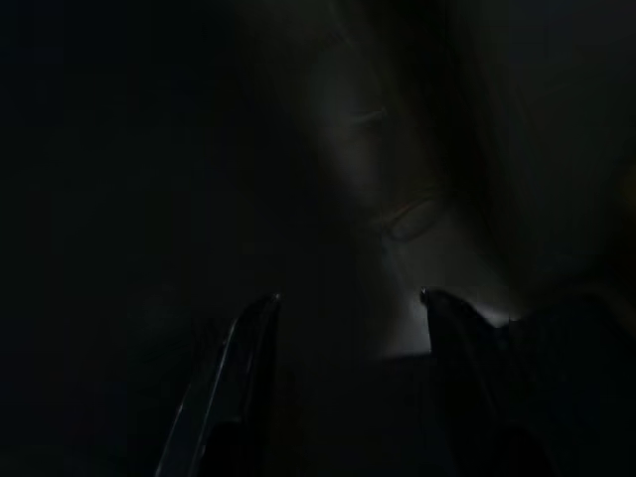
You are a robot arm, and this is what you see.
Q: What's the depth of the spot at x=510, y=369 in this frame in meters?
A: Looks like 0.07 metres.
Q: How far from the camera would you say the spot at x=500, y=365 is in meters?
A: Somewhere near 0.07 metres.
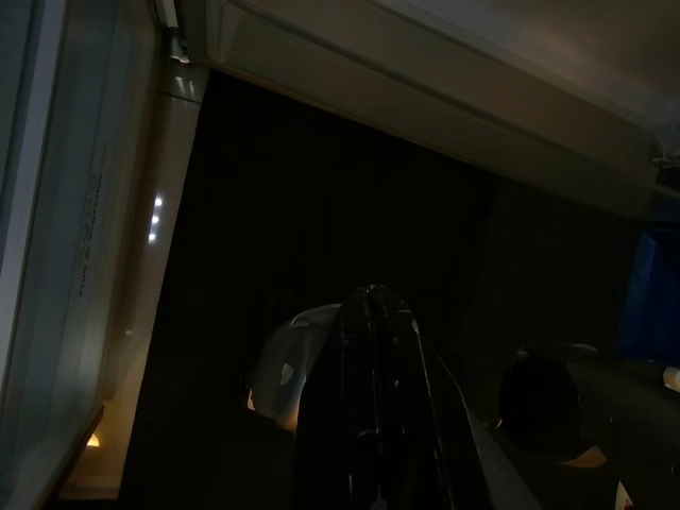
Q: What's the depth of the spot at x=192, y=48 in this frame in meters?
A: Looks like 0.57 metres.
Q: How far from the camera would you say the spot at x=447, y=36 is in meters?
A: Somewhere near 0.36 metres.
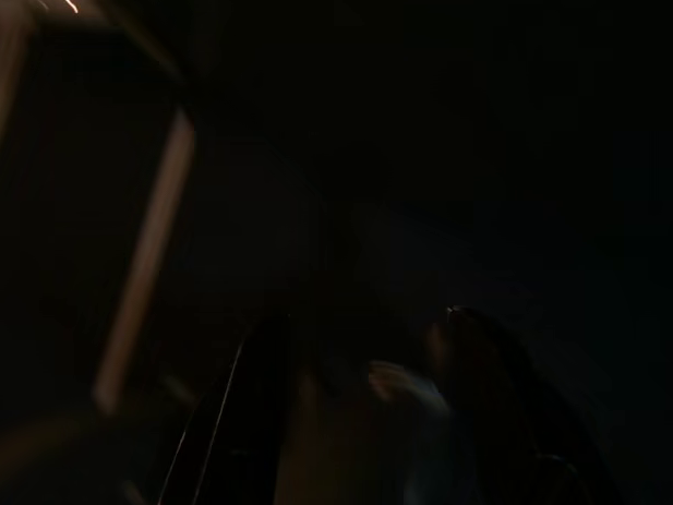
Q: What's the depth of the spot at x=211, y=43 in this frame in meters?
A: Looks like 0.87 metres.
Q: How far from the camera would you say the spot at x=106, y=137 is in meters?
A: Somewhere near 0.89 metres.
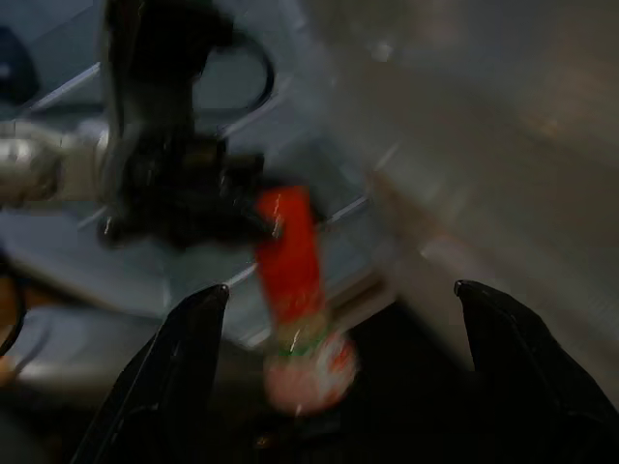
Q: What's the depth of the spot at x=16, y=362 in this frame in meters?
A: Looks like 0.31 metres.
Q: How far from the camera would you say the spot at x=162, y=226 is in meters?
A: Somewhere near 0.18 metres.
